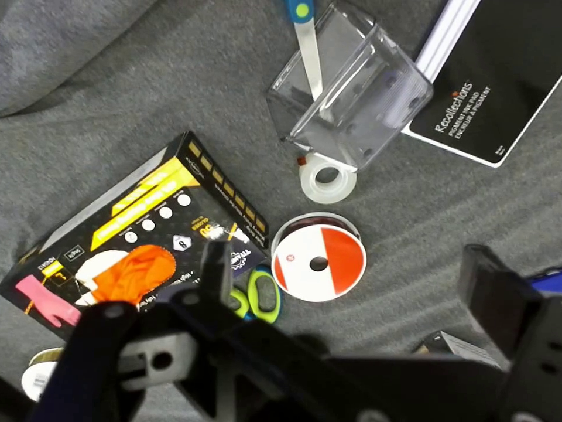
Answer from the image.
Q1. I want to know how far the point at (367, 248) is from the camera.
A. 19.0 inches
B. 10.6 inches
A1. A

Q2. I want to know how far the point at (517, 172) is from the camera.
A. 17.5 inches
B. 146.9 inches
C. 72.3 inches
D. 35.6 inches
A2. A

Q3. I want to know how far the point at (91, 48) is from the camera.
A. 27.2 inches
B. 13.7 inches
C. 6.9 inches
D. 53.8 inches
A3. B

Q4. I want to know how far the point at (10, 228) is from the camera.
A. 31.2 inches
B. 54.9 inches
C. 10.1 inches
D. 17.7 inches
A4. D

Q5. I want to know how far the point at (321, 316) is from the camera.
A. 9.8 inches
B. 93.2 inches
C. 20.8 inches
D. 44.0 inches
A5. C

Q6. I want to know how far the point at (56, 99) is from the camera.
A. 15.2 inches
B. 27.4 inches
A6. A

